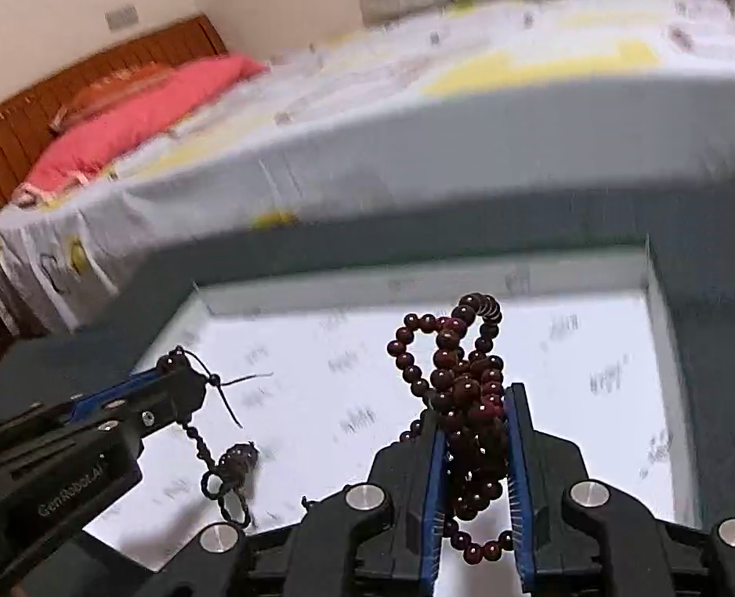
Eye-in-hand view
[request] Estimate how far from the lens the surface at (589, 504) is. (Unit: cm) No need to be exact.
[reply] Looks like 7 cm.
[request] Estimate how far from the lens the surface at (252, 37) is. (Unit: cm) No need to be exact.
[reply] Looks like 199 cm.
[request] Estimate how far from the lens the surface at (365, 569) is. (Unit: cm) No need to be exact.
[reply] Looks like 6 cm.
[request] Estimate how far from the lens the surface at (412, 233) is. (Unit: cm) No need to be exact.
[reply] Looks like 42 cm.
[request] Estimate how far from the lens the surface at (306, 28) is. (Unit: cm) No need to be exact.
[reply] Looks like 187 cm.
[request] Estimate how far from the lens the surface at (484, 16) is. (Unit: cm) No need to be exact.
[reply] Looks like 113 cm.
